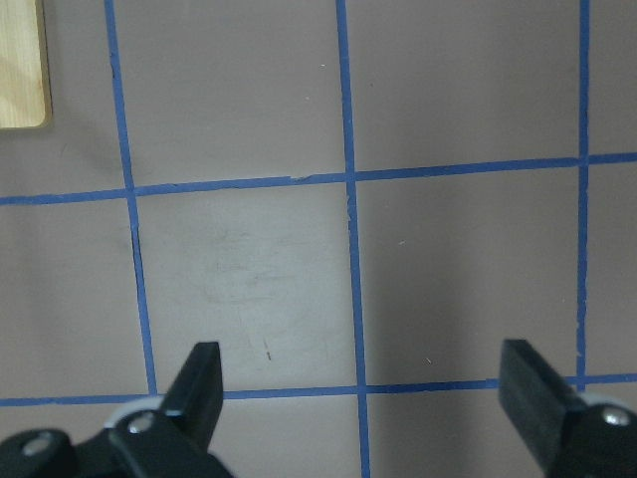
Input: I'd like the distance from the camera to point <603, 54>. [cm] Return JSON.
Output: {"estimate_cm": 46.0}
Input: How far from point <565, 309> is point <216, 337>, in cm? Return JSON.
Output: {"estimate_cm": 38.0}
Input: what is distance between point <603, 54> and point <164, 138>
[cm] Return JSON.
Output: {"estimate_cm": 45.3}
